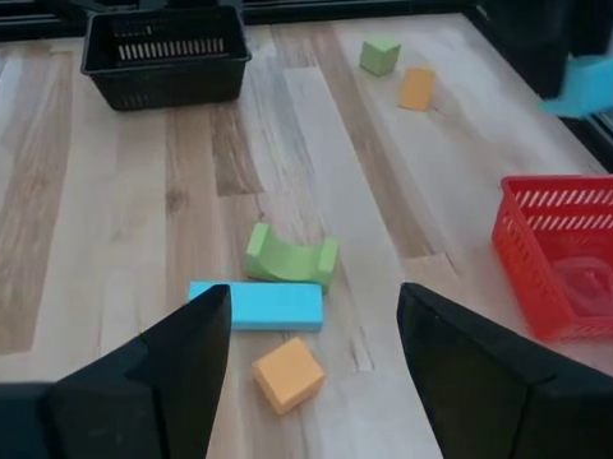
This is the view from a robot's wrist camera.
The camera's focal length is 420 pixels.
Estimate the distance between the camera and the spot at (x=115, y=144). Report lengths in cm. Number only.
37.2
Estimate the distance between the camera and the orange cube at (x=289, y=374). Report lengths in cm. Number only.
22.6
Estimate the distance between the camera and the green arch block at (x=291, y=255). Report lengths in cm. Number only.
30.4
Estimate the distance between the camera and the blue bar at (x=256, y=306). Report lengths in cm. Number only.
26.6
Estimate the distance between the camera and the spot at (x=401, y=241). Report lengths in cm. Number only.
32.7
